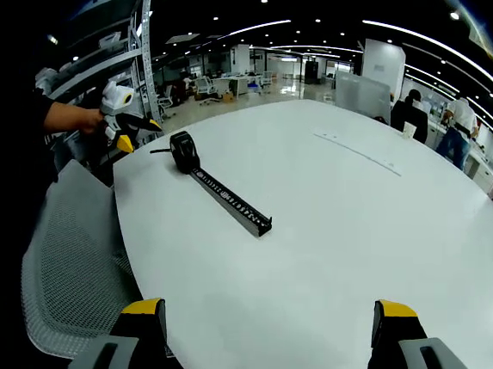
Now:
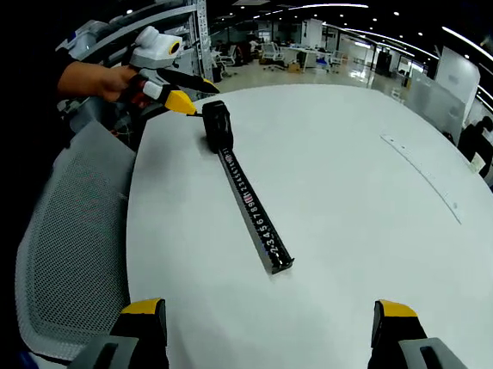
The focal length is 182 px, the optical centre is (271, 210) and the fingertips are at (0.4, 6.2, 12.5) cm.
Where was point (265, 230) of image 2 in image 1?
[244, 210]
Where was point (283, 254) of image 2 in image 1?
[262, 219]
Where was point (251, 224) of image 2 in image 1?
[233, 210]
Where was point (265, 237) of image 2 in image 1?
[246, 214]
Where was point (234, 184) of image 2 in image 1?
[210, 189]
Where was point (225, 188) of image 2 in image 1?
[204, 196]
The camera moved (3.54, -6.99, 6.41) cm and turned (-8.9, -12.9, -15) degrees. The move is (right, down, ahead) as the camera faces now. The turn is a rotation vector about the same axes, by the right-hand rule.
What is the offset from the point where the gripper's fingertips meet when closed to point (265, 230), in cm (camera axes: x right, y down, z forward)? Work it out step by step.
Match in image 1: (244, 210)
Lens distortion: small
Without the rotation = (244, 210) rotated by (8.9, 12.9, 15) degrees = (289, 180)
Disparity in y = 180 - 230 = -50 px
Pixels from centre = 180 - 210 = -30 px
Depth = (focal length * move down - pixels from centre * move ahead) / disparity = (182 * (-6.99) - (-30) * 6.41) / (-50) = (-1272.18 - (-192.3)) / (-50) = -1079.88 / (-50) = 21.6 cm
Right of the camera = (x - centre x) * depth / focal length = (265 - 271) * 21.6 / 182 = -0.7 cm
Down from the camera = (y - centre y) * depth / focal length = (230 - 210) * 21.6 / 182 = 2.4 cm
Offset = (right, down, depth) - fingertips = (-0.7, 2.4, 21.6) - (0.4, 6.2, 12.5) = (-1.1, -3.8, 9.1) cm
Between the fingers? no
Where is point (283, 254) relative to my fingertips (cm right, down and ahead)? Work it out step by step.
Match in image 1: (262, 219)
Lens distortion: small
Without the rotation = (262, 219) rotated by (8.9, 12.9, 15) degrees = (305, 194)
Disparity in y = 194 - 254 = -60 px
Pixels from centre = 194 - 210 = -16 px
Depth = (focal length * move down - pixels from centre * move ahead) / disparity = (182 * (-6.99) - (-16) * 6.41) / (-60) = (-1272.18 - (-102.56)) / (-60) = -1169.62 / (-60) = 19.5 cm
Right of the camera = (x - centre x) * depth / focal length = (283 - 271) * 19.5 / 182 = 1.3 cm
Down from the camera = (y - centre y) * depth / focal length = (254 - 210) * 19.5 / 182 = 4.7 cm
Offset = (right, down, depth) - fingertips = (1.3, 4.7, 19.5) - (0.4, 6.2, 12.5) = (0.9, -1.5, 7.0) cm
Between the fingers? no
